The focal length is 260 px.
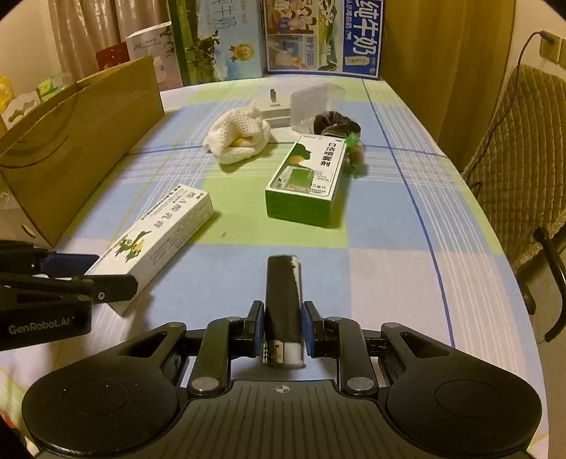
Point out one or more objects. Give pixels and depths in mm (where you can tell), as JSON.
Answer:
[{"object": "dark scrunchie", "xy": [336, 124], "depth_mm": 303}, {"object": "clear plastic box", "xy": [315, 106]}, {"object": "desk", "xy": [389, 282], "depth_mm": 188}, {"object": "white waffle cloth", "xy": [237, 141], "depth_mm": 294}, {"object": "green box", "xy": [308, 177], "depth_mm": 226}, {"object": "white plug", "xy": [274, 106], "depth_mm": 345}]

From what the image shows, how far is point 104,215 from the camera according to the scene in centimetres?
25.7

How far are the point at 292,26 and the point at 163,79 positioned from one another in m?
0.348

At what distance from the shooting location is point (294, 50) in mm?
511

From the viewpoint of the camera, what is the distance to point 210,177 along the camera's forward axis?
288 mm

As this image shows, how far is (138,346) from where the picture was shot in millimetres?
73

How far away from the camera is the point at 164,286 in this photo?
0.636 ft

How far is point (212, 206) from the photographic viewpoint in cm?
23.6

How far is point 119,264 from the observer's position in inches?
6.83

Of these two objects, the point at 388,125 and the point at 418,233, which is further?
the point at 388,125

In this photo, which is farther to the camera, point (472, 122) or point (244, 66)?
point (472, 122)

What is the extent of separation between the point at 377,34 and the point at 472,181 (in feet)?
1.809

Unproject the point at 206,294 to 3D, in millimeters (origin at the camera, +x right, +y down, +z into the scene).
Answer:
(-57, 37, 189)

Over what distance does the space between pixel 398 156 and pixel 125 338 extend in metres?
0.353

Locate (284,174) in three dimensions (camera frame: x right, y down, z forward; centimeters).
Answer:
(0.2, -6.2, 23.0)

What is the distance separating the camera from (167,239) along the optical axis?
0.198 metres

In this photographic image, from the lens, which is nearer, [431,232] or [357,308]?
[357,308]

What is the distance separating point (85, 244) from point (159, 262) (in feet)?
0.384
